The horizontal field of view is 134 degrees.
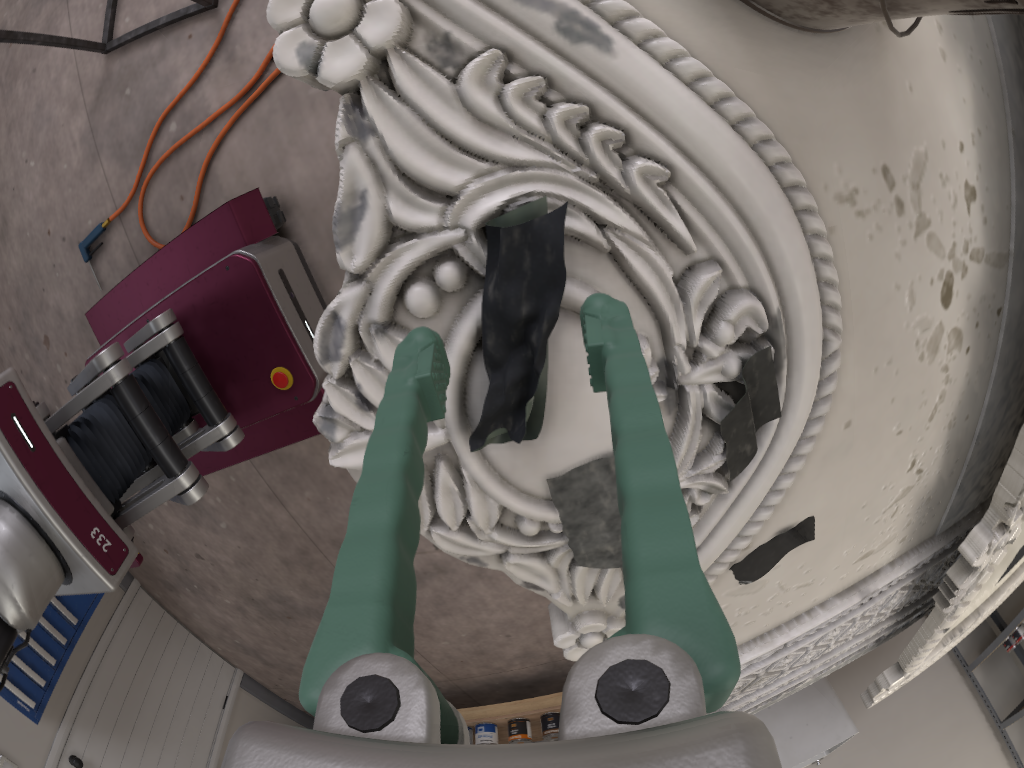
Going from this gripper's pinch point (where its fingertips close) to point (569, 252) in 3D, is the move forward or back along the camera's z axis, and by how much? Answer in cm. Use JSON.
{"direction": "forward", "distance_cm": 5.4}

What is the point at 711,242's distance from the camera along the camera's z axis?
0.738 ft

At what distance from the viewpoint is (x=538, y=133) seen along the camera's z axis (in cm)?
18.9

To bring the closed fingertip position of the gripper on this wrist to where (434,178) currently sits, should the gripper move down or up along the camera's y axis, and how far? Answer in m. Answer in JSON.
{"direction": "up", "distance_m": 0.083}

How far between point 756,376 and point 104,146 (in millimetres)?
1465

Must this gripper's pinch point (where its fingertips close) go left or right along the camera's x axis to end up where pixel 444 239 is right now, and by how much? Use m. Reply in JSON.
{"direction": "left", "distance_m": 0.034}

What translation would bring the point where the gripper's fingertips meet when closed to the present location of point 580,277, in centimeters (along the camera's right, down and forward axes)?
(3.7, -4.1, 6.0)

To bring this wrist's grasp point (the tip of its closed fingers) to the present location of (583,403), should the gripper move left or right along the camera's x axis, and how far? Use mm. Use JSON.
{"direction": "right", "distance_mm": 42}

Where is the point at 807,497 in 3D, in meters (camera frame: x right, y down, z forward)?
(0.292, 0.112, 0.354)

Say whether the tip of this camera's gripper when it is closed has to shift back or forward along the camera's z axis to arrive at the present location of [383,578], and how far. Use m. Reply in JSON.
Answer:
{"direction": "back", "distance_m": 0.102}

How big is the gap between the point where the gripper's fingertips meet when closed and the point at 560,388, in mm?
88

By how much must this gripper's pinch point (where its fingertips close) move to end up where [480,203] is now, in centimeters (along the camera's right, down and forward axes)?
(-1.6, -7.2, 3.2)

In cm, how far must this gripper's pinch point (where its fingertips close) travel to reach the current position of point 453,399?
9.0

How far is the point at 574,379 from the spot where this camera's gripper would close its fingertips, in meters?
0.088

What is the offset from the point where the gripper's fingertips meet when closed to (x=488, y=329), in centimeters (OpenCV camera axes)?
(-1.3, -1.1, 5.0)

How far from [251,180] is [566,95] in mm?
933

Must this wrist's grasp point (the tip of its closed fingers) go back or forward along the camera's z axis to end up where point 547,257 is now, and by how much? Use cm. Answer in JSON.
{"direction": "forward", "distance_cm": 2.4}

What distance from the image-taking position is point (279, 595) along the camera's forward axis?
4.796 feet

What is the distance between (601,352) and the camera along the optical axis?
5.30 inches

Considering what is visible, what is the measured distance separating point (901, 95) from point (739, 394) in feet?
0.921
